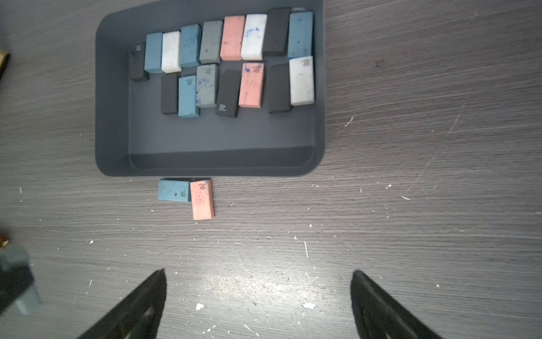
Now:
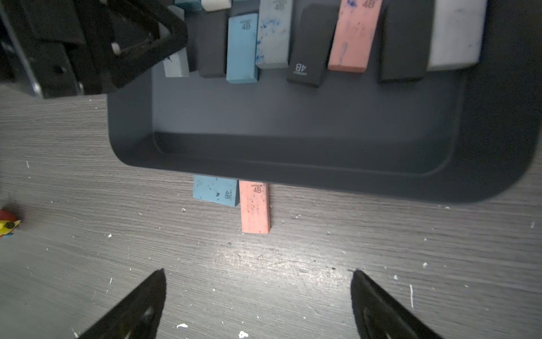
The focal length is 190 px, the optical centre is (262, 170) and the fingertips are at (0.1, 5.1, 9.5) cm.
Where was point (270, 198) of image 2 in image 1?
[213, 194]
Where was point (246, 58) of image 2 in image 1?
[190, 102]
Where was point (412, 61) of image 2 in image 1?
[283, 100]
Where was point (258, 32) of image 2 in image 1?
[196, 86]
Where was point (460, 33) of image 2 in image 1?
[303, 85]
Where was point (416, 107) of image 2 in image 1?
[291, 126]
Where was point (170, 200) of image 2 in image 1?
[141, 205]
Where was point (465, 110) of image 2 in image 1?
[314, 127]
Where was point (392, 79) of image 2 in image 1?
[274, 111]
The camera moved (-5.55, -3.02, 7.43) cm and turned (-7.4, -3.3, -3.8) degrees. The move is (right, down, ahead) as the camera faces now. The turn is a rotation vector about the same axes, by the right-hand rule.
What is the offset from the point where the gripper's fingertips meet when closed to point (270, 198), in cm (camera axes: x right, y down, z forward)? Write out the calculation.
In image 1: (213, 194)
Lens distortion: small
Without the rotation = (213, 194) rotated by (7.4, 3.3, 3.8) degrees = (224, 166)
Disparity in x = 224 - 270 = -46 px
Pixels from centre = 224 - 262 = -38 px
Depth = (focal length * move right - pixels from centre * move ahead) / disparity = (190 * (-5.55) - (-38) * 7.43) / (-46) = (-1054.5 - (-282.34)) / (-46) = -772.16 / (-46) = 16.8 cm
Right of the camera: about 0.7 cm
Down from the camera: about 2.3 cm
From the fingertips = (right, down, depth) - fingertips = (0.7, 2.3, 16.8) - (0.1, 5.1, 9.5) = (0.6, -2.8, 7.3) cm
Between the fingers? no
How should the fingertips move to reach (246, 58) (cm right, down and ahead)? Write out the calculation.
In image 1: (190, 102)
Lens distortion: small
Without the rotation = (190, 102) rotated by (7.4, 3.3, 3.8) degrees = (204, 70)
Disparity in x = 204 - 246 = -42 px
Pixels from centre = 204 - 262 = -58 px
Depth = (focal length * move right - pixels from centre * move ahead) / disparity = (190 * (-5.55) - (-58) * 7.43) / (-42) = (-1054.5 - (-430.94)) / (-42) = -623.56 / (-42) = 14.8 cm
Right of the camera: about -1.3 cm
Down from the camera: about -8.2 cm
From the fingertips = (right, down, depth) - fingertips = (-1.3, -8.2, 14.8) - (0.1, 5.1, 9.5) = (-1.4, -13.3, 5.3) cm
Between the fingers? no
